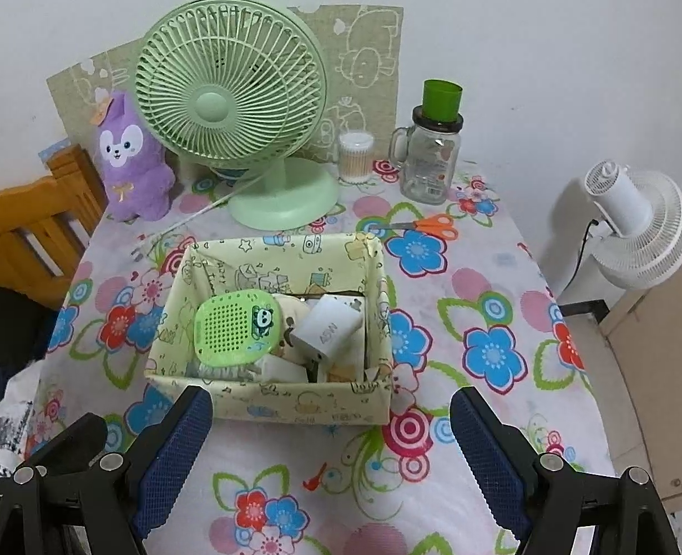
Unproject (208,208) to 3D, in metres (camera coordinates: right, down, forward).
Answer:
(-0.214, -0.115, 0.519)

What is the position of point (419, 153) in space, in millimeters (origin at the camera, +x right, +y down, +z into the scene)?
(113, -178, 459)

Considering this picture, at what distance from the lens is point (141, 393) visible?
32.5 cm

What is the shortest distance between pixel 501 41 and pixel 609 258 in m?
0.496

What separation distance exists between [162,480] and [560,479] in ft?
0.334

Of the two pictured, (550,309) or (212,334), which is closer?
(212,334)

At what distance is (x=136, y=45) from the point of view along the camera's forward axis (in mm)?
372

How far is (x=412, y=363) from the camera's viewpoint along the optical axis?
0.352 meters

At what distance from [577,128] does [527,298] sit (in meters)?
0.479

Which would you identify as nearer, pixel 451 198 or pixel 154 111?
pixel 154 111

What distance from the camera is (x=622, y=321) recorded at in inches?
41.38

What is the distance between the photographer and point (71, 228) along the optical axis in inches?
23.63

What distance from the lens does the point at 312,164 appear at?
55.6 cm

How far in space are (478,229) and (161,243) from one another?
1.598 feet

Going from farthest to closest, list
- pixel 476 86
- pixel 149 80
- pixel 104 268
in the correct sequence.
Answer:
1. pixel 476 86
2. pixel 104 268
3. pixel 149 80

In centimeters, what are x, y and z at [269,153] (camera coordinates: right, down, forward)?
(-8.3, -14.6, 37.8)

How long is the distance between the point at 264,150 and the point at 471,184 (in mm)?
377

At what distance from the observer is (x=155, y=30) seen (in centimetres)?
23.3

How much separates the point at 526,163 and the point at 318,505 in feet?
2.415

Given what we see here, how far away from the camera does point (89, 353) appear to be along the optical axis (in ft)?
1.162

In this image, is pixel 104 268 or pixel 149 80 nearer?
pixel 149 80

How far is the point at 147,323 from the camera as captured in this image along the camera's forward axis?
0.385 m

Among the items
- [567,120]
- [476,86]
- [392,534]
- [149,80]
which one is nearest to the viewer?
[392,534]
